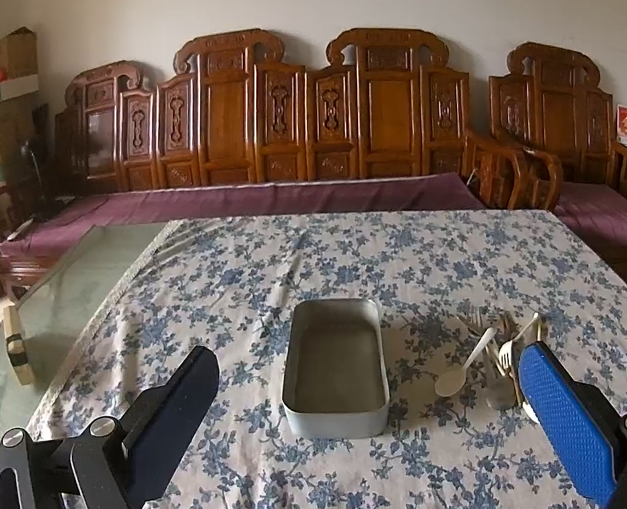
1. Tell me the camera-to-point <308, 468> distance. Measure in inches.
14.5 in
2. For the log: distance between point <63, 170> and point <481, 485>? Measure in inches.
85.2 in
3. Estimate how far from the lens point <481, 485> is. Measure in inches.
12.5 in
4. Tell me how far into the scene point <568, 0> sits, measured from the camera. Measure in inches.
44.6 in
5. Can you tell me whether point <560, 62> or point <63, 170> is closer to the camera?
Point <560, 62>
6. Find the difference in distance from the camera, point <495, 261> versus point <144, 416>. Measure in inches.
24.4 in
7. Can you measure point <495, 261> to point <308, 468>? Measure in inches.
21.9 in
